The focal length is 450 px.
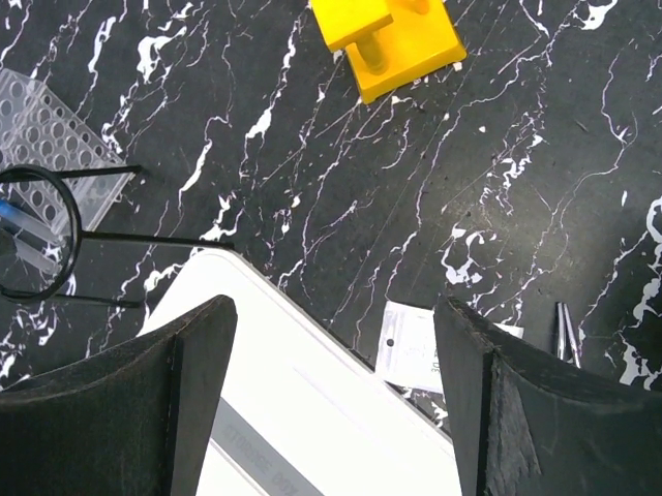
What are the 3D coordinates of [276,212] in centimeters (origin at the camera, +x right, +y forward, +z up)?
(-4.2, 35.6, 2.8)

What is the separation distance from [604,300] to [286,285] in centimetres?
22.6

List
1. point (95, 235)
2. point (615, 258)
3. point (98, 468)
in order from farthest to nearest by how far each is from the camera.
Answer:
point (95, 235) > point (615, 258) > point (98, 468)

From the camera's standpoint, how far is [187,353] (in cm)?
10.8

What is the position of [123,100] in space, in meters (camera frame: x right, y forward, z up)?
(-0.180, 0.400, 0.128)

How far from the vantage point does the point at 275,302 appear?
34.6 centimetres

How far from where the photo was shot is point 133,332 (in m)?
0.398

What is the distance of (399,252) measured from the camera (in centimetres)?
32.6

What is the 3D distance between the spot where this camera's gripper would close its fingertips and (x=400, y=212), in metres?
0.189

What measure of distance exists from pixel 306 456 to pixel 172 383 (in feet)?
0.872

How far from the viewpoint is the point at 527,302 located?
29.8cm

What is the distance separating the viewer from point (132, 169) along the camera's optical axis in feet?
1.277

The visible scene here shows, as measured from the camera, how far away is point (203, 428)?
4.70 inches

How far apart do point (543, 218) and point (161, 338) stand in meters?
0.267

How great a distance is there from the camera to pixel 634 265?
0.911 ft

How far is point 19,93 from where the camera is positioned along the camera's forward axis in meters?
0.425

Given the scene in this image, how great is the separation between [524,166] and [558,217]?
0.041 metres

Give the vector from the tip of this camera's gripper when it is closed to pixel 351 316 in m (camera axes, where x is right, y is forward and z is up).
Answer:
(0.015, 0.187, -0.033)

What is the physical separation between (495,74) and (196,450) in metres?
0.296

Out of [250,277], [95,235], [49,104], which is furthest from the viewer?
[49,104]

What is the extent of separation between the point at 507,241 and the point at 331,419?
0.590ft

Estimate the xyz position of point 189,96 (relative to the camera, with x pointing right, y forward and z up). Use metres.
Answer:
(-0.117, 0.380, 0.126)

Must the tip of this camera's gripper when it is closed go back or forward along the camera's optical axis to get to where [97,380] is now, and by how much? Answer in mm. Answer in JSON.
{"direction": "back", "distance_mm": 70}

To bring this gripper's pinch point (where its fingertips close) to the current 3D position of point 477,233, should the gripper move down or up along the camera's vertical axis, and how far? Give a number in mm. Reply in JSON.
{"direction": "up", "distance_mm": 30}

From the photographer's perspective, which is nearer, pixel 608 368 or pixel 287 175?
pixel 608 368

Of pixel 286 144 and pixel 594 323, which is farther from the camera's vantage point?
pixel 286 144
